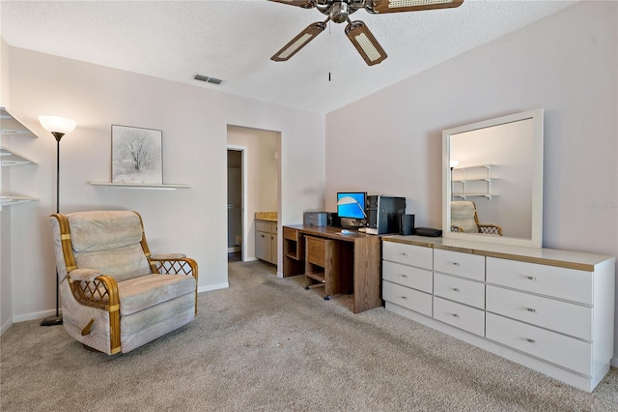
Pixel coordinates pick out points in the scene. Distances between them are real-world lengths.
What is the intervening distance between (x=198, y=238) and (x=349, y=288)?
76.6 inches

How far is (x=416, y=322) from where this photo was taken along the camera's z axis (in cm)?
259

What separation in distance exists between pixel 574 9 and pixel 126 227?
13.2 ft

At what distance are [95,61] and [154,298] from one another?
8.07 feet

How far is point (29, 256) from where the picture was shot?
264cm

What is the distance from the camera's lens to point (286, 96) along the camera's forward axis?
12.3 feet

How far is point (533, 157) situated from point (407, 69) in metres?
1.50

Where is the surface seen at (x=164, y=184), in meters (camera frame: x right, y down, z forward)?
(-1.65, -0.25, 3.21)

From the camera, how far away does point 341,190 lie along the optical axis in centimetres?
420

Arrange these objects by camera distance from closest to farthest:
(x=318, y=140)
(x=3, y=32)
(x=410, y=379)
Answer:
(x=410, y=379) < (x=3, y=32) < (x=318, y=140)

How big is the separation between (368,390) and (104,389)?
5.14 feet

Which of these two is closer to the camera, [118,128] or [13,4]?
[13,4]

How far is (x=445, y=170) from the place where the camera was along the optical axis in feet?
9.05

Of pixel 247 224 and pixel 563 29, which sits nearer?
pixel 563 29

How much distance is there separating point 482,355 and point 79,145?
401 centimetres

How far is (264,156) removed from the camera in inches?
210

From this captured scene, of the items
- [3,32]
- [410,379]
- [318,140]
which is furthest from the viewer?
[318,140]

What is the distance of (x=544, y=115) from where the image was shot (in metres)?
2.16

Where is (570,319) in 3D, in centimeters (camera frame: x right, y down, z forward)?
(155, 67, 167)

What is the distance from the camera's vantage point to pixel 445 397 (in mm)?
1588

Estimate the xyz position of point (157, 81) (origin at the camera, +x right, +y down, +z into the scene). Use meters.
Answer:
(-1.72, -1.41, 3.19)

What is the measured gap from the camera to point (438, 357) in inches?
78.9

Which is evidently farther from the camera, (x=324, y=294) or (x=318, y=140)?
(x=318, y=140)
